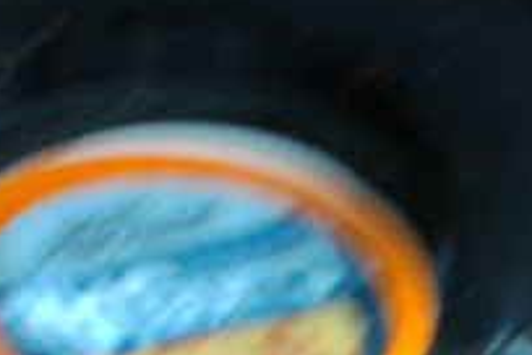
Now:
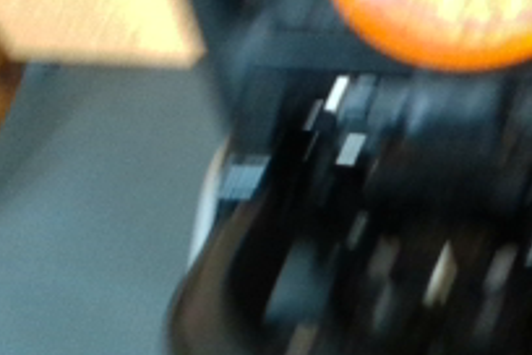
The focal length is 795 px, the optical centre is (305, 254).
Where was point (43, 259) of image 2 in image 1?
out of view
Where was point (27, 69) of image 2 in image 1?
out of view
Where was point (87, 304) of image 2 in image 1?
out of view
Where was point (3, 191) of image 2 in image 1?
out of view
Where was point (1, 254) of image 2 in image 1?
out of view
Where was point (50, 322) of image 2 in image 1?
out of view
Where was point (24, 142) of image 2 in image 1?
out of view
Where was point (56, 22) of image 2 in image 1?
out of view
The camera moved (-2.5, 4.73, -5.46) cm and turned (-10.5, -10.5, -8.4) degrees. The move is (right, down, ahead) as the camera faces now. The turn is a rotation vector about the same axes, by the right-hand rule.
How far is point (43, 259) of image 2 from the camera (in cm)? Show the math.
Same point in image 1: out of view, so can't triangulate
Depth ≈ 52.0 cm
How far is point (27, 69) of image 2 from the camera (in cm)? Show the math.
Same point in image 1: out of view, so can't triangulate
Depth ≈ 63.2 cm
